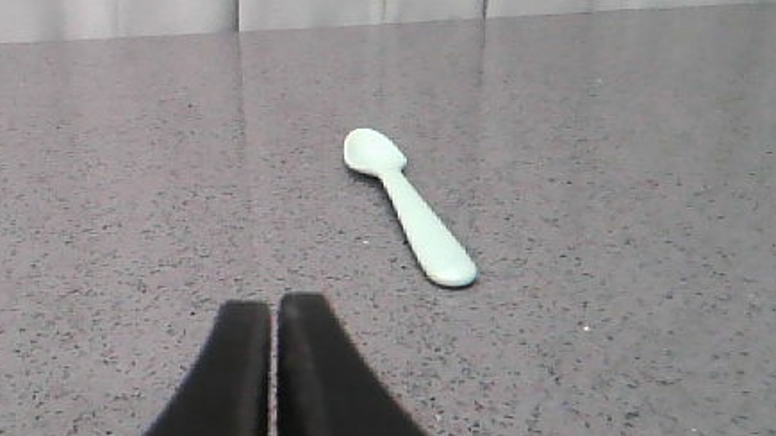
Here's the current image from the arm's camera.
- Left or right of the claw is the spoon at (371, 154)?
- Right!
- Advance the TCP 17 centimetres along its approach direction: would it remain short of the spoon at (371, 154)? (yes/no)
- yes
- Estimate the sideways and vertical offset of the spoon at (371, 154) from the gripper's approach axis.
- 6.3 centimetres right, then 11.1 centimetres down
